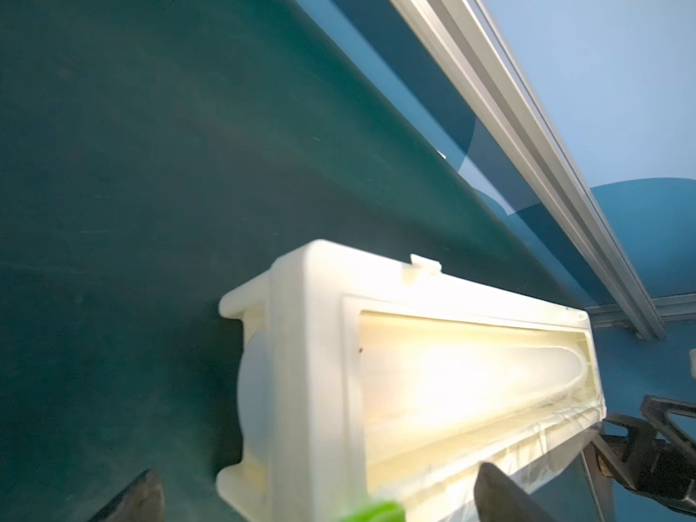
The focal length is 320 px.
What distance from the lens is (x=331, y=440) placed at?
0.297 feet

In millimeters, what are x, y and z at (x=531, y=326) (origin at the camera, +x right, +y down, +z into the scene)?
(119, 41, 219)

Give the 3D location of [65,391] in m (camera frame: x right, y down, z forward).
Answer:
(-0.101, 0.044, 0.103)

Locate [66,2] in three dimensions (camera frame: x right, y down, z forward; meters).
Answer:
(-0.118, -0.101, 0.130)

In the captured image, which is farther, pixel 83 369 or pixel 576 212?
pixel 576 212

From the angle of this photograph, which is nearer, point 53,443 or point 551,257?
point 53,443

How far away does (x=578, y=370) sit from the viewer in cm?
29.0

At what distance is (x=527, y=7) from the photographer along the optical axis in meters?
0.25

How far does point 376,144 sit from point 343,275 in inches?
7.18

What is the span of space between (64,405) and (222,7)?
203 millimetres

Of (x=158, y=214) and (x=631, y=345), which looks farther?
(x=631, y=345)

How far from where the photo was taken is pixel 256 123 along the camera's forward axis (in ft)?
0.61

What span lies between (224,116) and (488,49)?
0.17 metres

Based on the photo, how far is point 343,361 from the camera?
0.327 feet

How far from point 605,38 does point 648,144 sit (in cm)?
13.5

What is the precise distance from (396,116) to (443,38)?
8.3cm

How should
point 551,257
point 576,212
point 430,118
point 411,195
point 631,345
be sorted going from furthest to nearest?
point 631,345 > point 551,257 > point 576,212 > point 430,118 > point 411,195

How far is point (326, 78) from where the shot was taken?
237mm

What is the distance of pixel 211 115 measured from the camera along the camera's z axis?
0.17 m

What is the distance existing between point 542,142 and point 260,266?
0.25m

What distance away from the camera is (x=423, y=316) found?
0.14 m

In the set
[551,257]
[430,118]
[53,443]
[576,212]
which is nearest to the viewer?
[53,443]

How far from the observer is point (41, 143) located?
11.4cm
